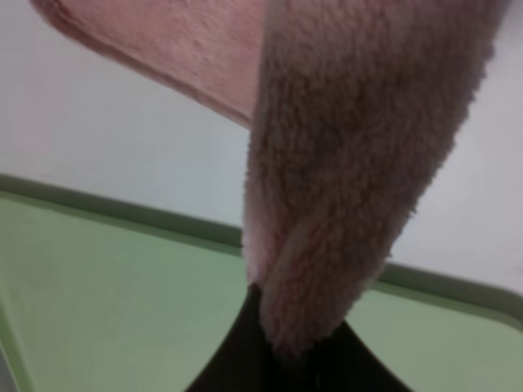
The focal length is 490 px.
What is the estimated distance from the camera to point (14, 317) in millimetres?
395

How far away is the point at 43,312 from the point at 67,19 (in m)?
0.231

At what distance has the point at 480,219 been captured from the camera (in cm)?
21.9

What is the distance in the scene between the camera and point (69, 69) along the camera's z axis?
257 millimetres

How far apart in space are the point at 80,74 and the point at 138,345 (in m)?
0.190

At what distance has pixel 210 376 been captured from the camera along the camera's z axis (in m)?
0.083

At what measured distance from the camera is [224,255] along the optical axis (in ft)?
0.916

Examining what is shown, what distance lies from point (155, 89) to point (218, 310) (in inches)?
5.35

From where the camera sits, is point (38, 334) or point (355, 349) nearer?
point (355, 349)

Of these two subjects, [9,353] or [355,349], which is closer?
[355,349]

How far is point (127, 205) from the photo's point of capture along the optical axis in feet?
0.960

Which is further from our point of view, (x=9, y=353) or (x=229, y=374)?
(x=9, y=353)

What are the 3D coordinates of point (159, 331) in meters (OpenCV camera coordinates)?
(-0.071, 0.089, 0.333)

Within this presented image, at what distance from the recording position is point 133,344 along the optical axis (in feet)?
1.151

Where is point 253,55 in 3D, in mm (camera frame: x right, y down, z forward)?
(-5, -62, 213)

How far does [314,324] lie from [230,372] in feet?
0.069

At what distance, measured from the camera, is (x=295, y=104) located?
0.140 m

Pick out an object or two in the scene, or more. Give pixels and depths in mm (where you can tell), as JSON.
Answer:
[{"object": "tray", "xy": [107, 286], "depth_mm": 330}, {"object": "fluffy towel", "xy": [350, 155]}]
